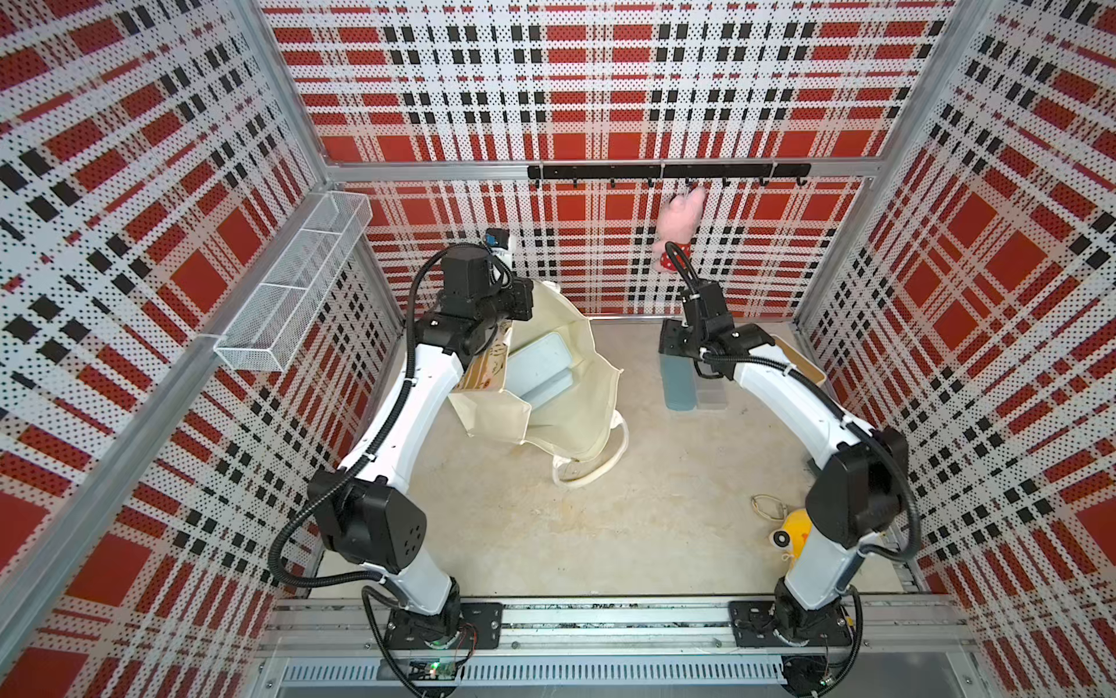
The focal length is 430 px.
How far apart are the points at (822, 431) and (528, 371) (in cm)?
63.0
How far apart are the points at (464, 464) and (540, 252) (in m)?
0.563
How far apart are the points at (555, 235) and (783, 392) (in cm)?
72.3
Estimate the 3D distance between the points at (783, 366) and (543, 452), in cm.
42.1
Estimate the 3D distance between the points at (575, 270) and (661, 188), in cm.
31.6
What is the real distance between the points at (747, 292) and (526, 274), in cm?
63.3
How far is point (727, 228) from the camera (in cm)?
106.4
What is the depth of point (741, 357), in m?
0.592
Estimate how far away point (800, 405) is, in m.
0.525
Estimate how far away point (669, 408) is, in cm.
105.1
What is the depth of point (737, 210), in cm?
102.4
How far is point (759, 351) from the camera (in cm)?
59.8
